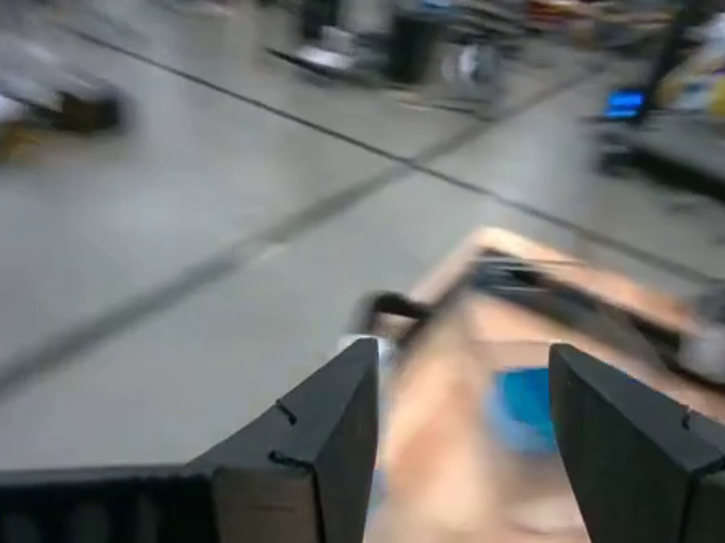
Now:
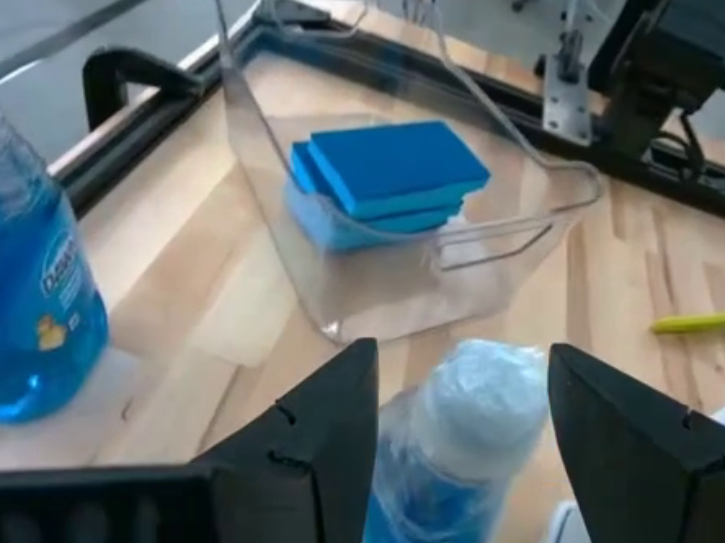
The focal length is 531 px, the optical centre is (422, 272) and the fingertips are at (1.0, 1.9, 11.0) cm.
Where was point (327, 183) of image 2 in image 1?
[521, 411]
